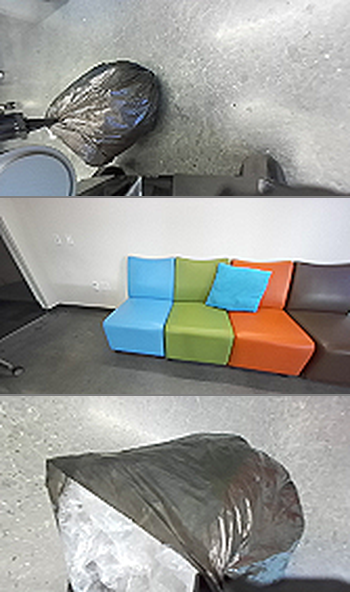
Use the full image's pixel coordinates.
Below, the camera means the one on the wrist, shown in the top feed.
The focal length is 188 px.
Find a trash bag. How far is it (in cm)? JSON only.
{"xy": [111, 115], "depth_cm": 53.0}
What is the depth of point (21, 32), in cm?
134.0
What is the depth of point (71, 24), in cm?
97.2
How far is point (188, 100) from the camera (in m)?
0.606
